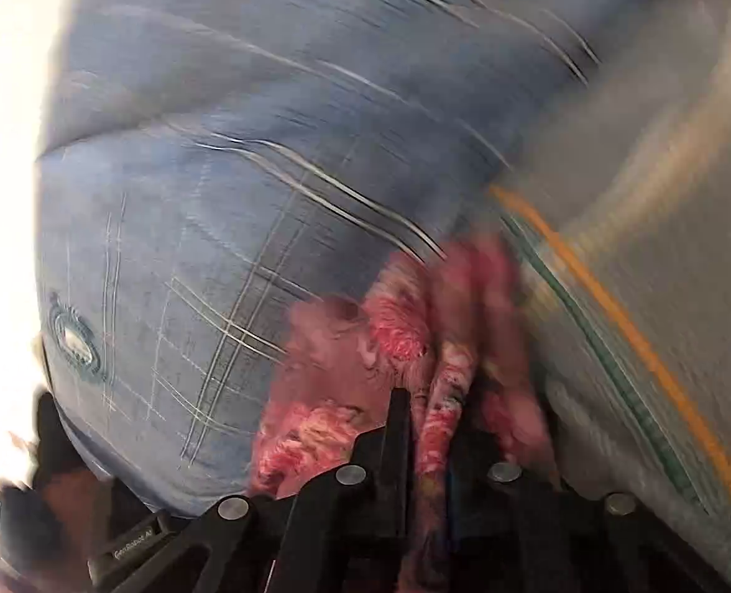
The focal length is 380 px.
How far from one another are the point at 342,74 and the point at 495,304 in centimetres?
13.7

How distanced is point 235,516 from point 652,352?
0.100 m

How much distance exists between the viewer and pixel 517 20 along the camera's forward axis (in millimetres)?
137

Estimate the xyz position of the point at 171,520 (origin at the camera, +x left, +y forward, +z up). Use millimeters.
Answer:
(107, 159, -116)

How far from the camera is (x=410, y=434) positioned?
96 mm

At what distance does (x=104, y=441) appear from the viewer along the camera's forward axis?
0.531 meters

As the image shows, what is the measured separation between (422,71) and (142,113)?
20.3cm

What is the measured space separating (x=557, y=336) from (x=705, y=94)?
0.092 metres

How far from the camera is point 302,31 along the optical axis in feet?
0.549

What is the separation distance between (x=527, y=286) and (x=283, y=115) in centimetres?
15.7

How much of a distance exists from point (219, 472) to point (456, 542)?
446 millimetres

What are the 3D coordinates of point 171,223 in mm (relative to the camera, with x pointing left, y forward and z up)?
(147, 259, 54)

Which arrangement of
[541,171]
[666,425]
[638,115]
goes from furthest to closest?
[541,171]
[638,115]
[666,425]

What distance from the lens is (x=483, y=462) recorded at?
0.268 feet

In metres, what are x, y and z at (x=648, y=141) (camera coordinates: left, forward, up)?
(-0.087, 0.089, 0.050)

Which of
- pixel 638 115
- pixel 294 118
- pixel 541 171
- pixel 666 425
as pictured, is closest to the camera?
pixel 666 425

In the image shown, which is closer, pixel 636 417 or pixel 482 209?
pixel 636 417

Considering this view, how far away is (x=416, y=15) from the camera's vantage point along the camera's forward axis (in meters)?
0.149

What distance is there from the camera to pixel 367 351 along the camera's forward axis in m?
0.141

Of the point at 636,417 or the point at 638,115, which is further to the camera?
the point at 638,115

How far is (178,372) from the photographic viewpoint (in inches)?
13.51

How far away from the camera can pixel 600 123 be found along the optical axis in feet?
0.381

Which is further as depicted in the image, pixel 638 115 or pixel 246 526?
pixel 638 115
